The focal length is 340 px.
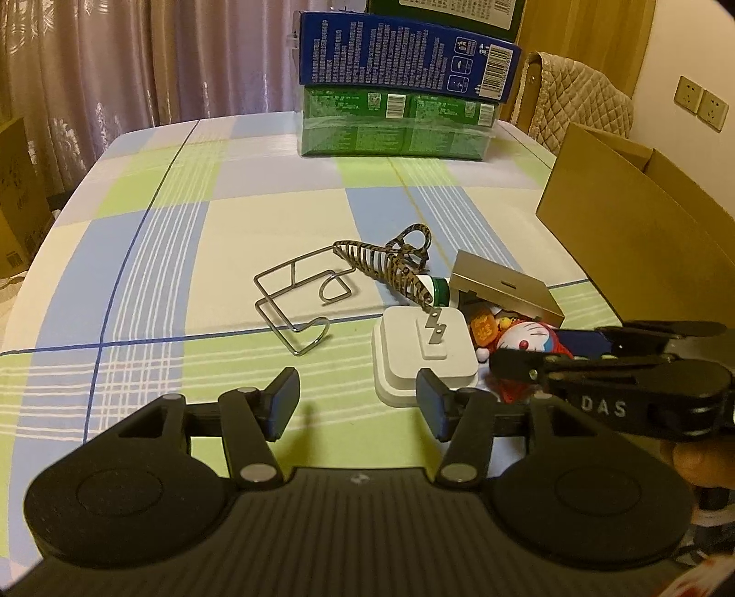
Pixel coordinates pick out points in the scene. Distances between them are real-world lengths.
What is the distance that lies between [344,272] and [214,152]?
288mm

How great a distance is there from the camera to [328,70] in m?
0.326

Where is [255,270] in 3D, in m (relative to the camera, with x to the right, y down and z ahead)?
(-0.084, -0.018, 0.268)

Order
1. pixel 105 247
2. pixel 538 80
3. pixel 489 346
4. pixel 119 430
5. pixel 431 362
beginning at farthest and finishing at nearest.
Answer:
pixel 538 80
pixel 105 247
pixel 489 346
pixel 431 362
pixel 119 430

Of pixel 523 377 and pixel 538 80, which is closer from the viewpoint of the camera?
pixel 523 377

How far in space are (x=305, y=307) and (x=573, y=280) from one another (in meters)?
0.264

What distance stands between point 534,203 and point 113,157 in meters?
0.610

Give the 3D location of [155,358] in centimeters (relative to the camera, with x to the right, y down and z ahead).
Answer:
(-13.9, 4.5, 20.2)

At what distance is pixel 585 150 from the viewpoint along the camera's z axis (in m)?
0.273

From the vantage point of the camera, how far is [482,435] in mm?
78

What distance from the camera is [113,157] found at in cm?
39.5

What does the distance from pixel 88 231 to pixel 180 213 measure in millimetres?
113

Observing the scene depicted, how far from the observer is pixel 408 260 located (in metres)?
0.263

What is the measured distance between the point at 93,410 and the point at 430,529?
0.226 meters

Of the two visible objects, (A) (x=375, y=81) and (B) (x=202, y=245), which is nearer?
(B) (x=202, y=245)

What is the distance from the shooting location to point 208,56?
0.965 meters

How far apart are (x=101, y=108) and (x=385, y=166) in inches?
52.78

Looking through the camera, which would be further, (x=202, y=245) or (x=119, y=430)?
(x=202, y=245)

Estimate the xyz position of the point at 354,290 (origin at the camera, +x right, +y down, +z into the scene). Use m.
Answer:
(-0.004, -0.002, 0.264)

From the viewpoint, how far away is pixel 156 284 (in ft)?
0.807

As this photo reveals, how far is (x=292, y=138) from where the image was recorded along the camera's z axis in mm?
447

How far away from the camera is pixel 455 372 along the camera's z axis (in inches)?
7.48

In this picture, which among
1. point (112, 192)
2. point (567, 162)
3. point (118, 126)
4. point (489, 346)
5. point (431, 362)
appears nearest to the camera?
point (431, 362)
